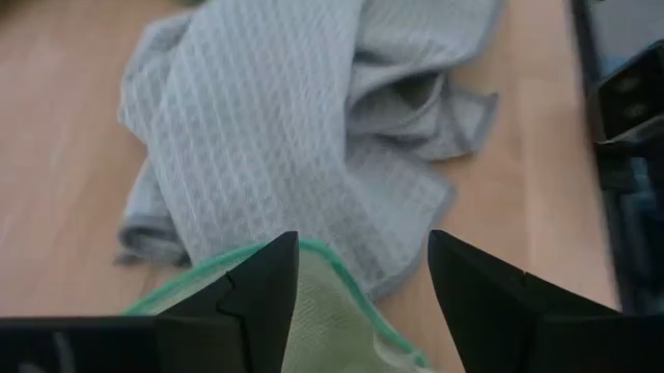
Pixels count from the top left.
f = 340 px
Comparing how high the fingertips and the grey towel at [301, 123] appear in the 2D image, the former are lower.
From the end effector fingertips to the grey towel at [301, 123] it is 68 millimeters.
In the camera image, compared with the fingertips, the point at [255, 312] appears lower.
